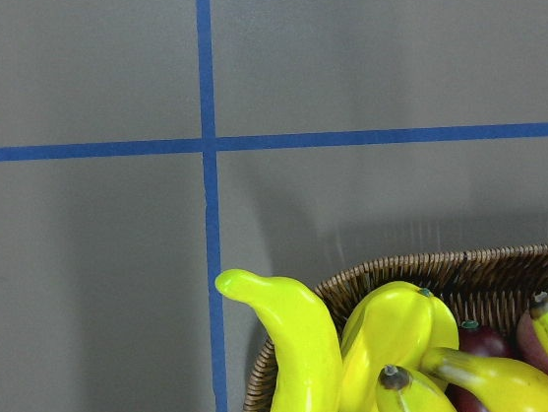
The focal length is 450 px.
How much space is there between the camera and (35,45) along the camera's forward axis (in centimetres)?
32.9

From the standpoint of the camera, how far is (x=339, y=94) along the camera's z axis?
1.088ft

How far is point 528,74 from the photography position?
332 mm

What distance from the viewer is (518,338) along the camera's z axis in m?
0.298

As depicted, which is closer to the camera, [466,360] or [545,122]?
[466,360]

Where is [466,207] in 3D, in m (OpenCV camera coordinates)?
(0.142, 0.001, 0.334)

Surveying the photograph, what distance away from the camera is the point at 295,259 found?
33.4cm

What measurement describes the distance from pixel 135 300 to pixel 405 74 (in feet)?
0.848

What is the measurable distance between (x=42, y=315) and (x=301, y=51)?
27.2 centimetres

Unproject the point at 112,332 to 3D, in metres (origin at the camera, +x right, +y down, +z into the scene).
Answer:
(-0.119, 0.094, 0.335)

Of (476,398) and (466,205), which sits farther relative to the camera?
(466,205)

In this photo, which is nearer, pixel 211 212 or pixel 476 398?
pixel 476 398

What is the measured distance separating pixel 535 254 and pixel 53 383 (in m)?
0.349

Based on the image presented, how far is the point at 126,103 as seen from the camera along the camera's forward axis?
1.085 feet

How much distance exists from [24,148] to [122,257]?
10.8cm

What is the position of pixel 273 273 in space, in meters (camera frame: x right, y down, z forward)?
(-0.001, 0.050, 0.335)

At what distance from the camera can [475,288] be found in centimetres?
32.3

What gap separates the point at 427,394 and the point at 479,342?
76 millimetres

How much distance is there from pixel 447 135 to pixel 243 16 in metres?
0.172

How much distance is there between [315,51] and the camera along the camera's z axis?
1.085 ft

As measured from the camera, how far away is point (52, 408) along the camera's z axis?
0.336 m
